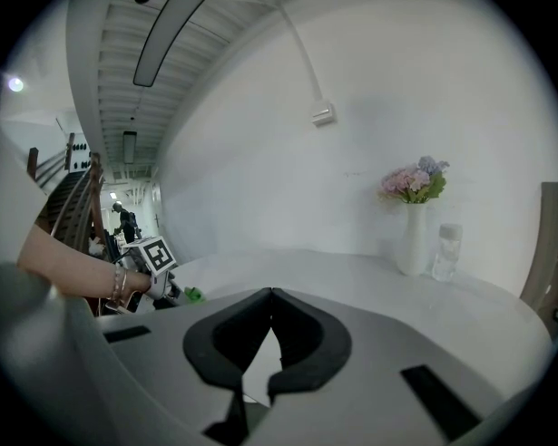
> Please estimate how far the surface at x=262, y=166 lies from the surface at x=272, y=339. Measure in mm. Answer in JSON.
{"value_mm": 704}
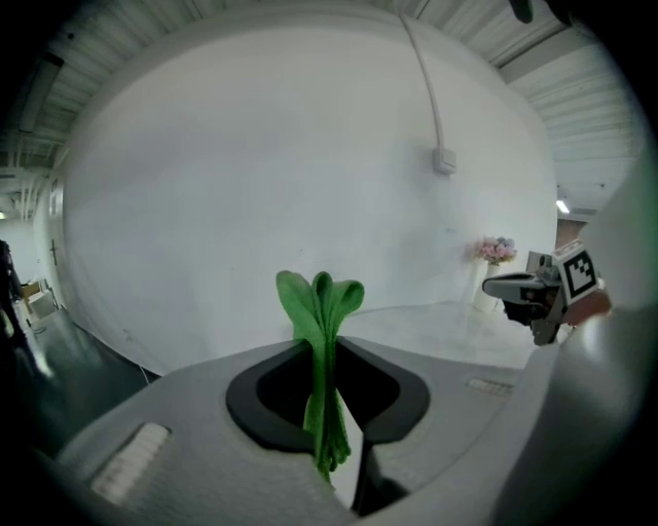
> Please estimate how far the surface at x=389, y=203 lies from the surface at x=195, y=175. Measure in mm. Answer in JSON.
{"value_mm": 684}
